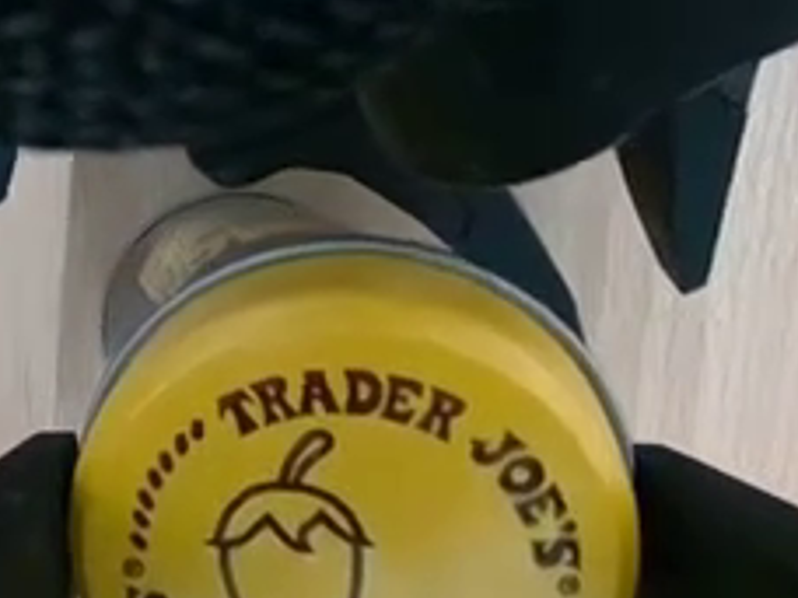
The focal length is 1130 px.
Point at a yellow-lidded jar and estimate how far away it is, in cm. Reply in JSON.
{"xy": [355, 536], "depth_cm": 9.4}
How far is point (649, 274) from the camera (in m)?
0.215
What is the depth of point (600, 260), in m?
0.213
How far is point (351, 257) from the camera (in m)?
0.094
